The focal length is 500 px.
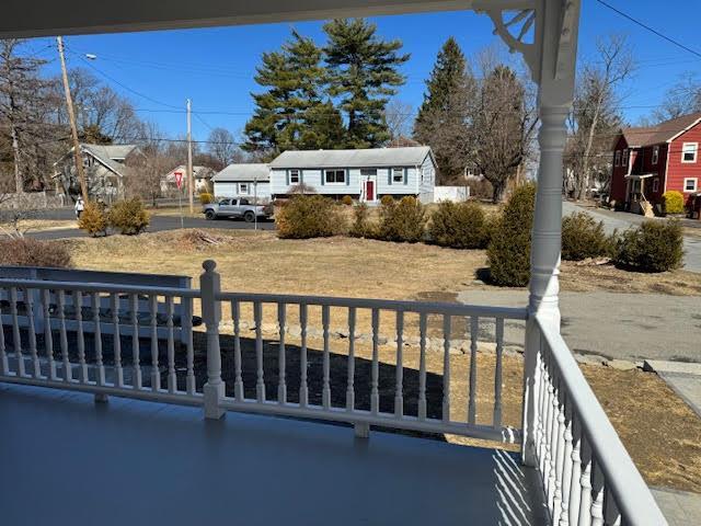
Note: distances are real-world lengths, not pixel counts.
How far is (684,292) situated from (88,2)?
10.4m

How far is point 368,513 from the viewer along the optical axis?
219 centimetres

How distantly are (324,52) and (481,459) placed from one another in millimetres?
35323

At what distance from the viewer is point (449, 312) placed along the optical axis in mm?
2705

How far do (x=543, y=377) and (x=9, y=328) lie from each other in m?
6.90

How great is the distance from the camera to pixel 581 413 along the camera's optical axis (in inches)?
53.6

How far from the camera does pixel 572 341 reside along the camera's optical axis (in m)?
6.44

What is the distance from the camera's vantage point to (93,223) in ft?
53.6

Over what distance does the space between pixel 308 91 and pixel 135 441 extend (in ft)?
115

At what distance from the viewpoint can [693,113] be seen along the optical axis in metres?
30.0

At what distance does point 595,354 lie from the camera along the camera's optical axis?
589 cm

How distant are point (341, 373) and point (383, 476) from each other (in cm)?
265

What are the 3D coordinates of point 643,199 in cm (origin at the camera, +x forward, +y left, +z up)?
(3020, -1759, 378)

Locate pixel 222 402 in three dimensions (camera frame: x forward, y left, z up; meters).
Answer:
(3.09, 0.78, -0.86)

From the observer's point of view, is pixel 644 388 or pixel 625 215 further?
pixel 625 215

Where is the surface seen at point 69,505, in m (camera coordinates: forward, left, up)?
(2.22, 1.24, -1.07)

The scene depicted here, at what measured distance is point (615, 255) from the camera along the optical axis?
467 inches

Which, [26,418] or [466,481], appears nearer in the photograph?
[466,481]

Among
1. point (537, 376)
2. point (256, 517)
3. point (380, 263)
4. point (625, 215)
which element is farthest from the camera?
point (625, 215)

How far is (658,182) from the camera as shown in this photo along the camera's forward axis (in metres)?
29.6

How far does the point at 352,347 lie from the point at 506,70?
107ft

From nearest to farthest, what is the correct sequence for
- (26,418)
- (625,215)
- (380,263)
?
(26,418) → (380,263) → (625,215)

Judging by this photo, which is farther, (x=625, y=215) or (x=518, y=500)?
(x=625, y=215)
